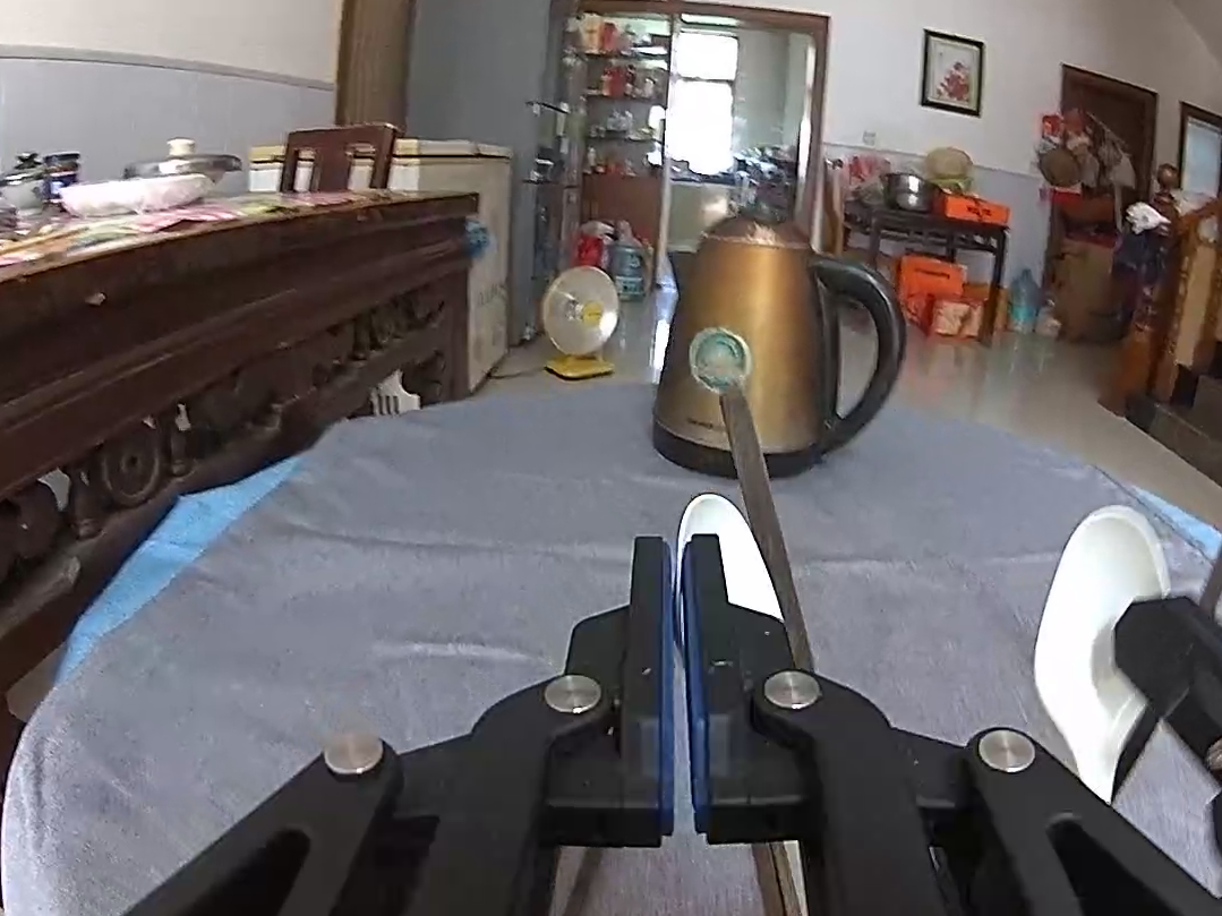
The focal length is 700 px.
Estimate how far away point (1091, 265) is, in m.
4.111
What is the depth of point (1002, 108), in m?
4.211
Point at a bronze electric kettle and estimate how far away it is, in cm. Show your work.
Pixel: (755, 317)
Opposite edges: (669, 330), (894, 380)
Size in the image = sqrt((894 - 669)^2 + (380 - 330)^2) = 230 px
Actual size ≈ 19.5 cm
Depth = focal length * actual size / size in the image = 700 * 19.5 / 230 = 59.3 cm
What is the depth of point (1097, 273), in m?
4.075
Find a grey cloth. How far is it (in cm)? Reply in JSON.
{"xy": [416, 578], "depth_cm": 39.2}
